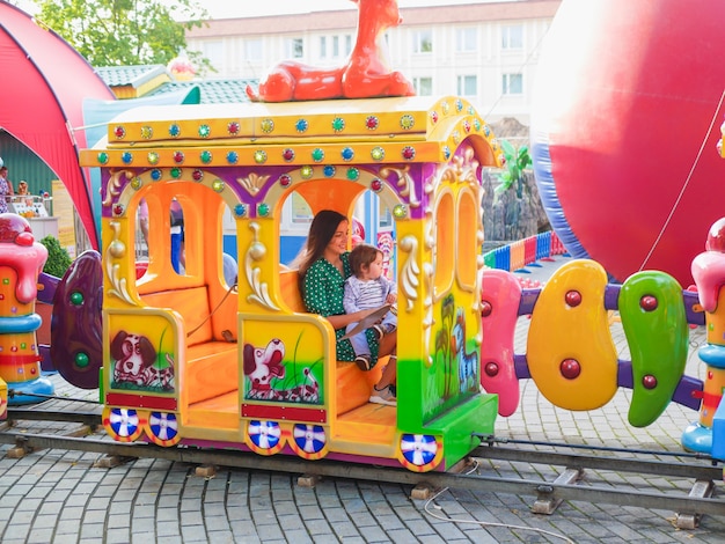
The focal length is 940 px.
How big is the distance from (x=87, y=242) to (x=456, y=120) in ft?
44.1

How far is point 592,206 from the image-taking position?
11109 mm

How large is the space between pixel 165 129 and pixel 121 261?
0.84 m

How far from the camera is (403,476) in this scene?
17.2 ft

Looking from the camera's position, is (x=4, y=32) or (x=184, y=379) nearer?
(x=184, y=379)

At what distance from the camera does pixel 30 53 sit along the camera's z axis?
14.6 meters

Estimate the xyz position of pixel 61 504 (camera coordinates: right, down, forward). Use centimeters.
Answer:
(-165, 128, 519)

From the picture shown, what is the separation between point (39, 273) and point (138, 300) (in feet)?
7.00

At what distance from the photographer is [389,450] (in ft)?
17.0

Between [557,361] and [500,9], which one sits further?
[500,9]

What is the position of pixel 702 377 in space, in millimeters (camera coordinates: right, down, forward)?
(3066, 956, 8516)

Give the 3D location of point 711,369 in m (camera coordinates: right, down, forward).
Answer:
(2.11, 0.59, 5.70)

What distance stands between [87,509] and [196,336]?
5.90ft

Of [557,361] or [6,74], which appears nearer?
[557,361]

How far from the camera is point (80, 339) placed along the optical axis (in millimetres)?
7148

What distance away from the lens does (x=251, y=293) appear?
538 centimetres

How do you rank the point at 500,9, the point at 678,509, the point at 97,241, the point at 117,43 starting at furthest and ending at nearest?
the point at 500,9
the point at 117,43
the point at 97,241
the point at 678,509

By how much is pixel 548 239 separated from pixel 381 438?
14839 millimetres

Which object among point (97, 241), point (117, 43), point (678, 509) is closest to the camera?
point (678, 509)

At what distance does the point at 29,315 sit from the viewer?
7.17m

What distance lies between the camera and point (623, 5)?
1088 centimetres

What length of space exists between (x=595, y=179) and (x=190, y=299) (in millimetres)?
5967

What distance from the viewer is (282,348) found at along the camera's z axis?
5352 millimetres
